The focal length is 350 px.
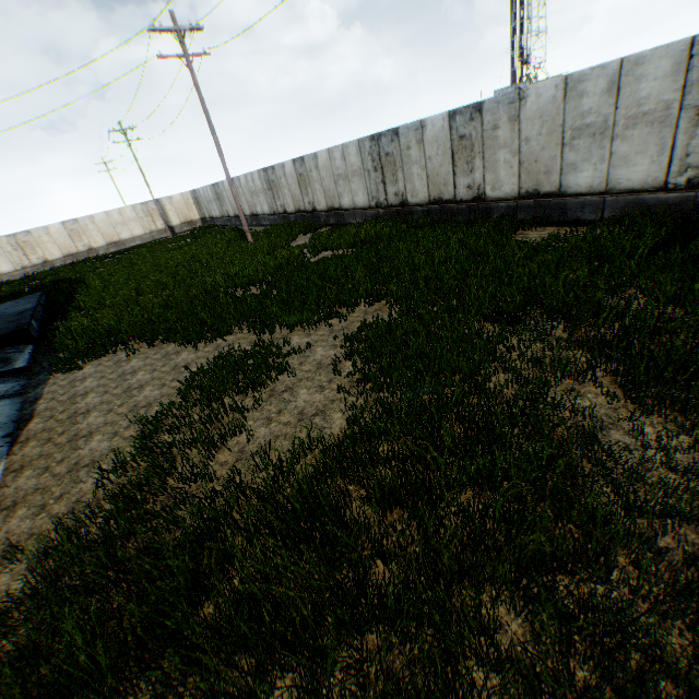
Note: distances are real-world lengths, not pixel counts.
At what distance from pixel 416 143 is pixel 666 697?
14.9 metres

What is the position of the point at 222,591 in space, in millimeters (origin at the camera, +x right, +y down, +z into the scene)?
(-990, 1882, 2719)

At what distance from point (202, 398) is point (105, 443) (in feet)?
5.75

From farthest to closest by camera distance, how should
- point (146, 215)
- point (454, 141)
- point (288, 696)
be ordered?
point (146, 215) > point (454, 141) > point (288, 696)

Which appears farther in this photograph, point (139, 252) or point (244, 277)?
point (139, 252)

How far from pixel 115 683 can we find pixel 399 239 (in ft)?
41.5

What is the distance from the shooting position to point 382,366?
228 inches

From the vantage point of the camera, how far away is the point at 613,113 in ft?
28.1

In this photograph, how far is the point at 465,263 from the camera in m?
8.39

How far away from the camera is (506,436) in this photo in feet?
11.9

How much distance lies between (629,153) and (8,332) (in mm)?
18780

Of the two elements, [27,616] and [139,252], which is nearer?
[27,616]

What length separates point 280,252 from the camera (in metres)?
14.1

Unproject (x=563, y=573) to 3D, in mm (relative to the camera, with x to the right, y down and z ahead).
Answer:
(1564, 1644, 2561)

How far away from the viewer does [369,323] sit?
7176 mm

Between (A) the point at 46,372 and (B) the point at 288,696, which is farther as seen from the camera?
(A) the point at 46,372

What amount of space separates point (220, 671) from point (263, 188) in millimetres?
25984

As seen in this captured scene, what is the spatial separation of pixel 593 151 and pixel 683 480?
947cm

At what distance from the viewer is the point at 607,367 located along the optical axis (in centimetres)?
452

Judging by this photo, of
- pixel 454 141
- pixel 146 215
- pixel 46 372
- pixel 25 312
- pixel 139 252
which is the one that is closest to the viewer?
pixel 46 372

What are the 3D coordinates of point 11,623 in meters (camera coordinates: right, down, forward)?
(-3.14, 2.54, 3.25)

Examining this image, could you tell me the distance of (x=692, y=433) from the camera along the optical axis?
142 inches

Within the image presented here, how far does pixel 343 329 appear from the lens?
7.17m
